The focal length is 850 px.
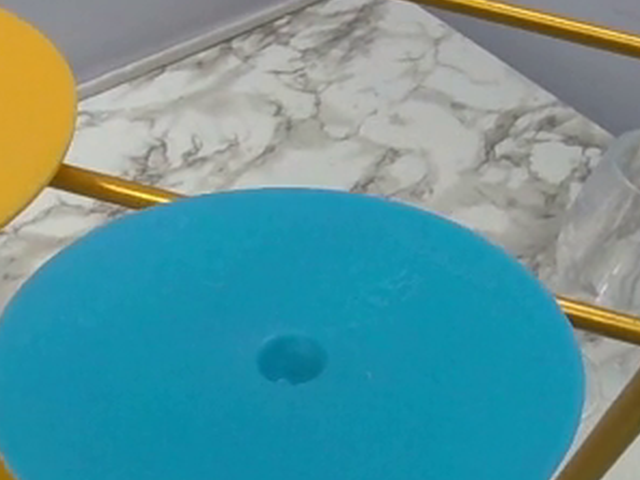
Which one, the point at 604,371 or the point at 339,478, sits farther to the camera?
the point at 604,371

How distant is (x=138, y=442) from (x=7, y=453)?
0.048 ft

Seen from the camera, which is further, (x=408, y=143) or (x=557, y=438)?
(x=408, y=143)

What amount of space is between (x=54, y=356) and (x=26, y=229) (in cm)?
50.0

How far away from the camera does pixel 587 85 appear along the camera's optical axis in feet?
2.49

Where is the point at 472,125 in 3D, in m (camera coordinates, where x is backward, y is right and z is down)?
(-0.713, 0.127, -0.092)

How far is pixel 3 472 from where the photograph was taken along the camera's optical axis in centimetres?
17.3

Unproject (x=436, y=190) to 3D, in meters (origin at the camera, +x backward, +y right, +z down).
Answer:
(-0.654, 0.089, -0.036)

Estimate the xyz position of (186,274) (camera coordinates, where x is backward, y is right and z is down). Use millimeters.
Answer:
(-119, -19, 5)

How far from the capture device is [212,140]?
663mm

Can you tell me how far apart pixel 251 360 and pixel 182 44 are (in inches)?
26.35

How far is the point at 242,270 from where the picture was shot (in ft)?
0.39

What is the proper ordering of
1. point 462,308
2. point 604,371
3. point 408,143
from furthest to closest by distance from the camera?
point 408,143 > point 604,371 > point 462,308

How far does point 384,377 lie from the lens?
0.343 ft

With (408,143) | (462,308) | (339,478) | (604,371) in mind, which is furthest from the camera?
(408,143)

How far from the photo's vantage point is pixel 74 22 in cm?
66.9

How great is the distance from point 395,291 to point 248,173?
0.53 meters

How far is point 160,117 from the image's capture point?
2.219ft

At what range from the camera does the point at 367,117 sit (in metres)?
0.71

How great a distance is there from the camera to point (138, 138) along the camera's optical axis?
655mm

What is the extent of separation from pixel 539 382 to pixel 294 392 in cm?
3.0

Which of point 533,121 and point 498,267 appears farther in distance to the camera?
point 533,121

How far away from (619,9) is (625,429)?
58.8 cm
